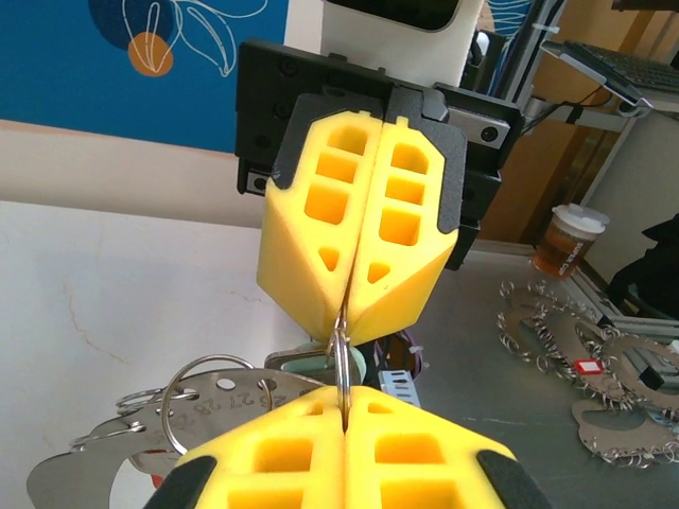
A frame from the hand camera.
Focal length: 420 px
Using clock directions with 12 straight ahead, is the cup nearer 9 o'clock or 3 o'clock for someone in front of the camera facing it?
9 o'clock

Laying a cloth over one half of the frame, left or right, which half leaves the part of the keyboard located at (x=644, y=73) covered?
Right

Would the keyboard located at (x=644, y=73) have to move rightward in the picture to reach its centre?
No

